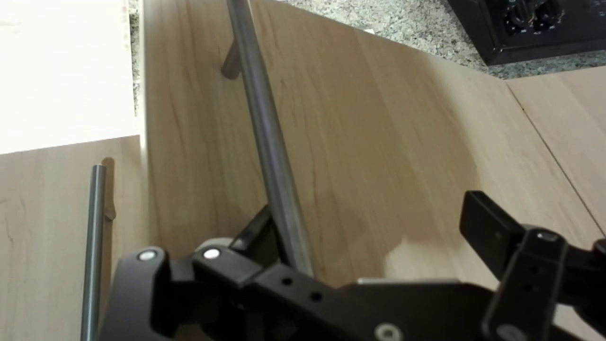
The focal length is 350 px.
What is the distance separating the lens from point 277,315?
0.09 m

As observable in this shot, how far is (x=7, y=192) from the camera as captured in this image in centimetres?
32.3

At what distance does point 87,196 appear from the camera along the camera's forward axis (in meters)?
0.33

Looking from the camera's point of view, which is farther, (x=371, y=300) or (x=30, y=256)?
(x=30, y=256)

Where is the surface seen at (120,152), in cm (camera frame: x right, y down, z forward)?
(-18.7, -1.9, 35.1)

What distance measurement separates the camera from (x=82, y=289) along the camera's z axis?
0.946ft

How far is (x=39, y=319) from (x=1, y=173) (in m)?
0.15

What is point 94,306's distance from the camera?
0.871 feet

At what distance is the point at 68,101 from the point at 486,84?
0.73m

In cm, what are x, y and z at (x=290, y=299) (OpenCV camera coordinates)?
(-0.4, 3.1, 8.4)

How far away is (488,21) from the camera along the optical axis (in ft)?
2.63

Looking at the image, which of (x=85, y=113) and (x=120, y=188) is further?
(x=85, y=113)

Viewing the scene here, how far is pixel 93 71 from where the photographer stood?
2.338 feet

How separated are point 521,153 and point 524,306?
1.168ft

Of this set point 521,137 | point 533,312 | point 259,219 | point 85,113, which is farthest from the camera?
point 85,113

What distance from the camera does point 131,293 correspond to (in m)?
0.09

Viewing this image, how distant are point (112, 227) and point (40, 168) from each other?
100 mm

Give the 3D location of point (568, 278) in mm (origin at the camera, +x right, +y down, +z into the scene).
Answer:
(84, 34, 111)

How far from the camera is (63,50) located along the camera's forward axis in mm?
724

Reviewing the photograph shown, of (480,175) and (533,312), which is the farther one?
(480,175)

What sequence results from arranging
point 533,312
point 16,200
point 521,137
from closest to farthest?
point 533,312, point 16,200, point 521,137

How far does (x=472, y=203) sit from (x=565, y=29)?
0.90m

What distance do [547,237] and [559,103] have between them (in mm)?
388
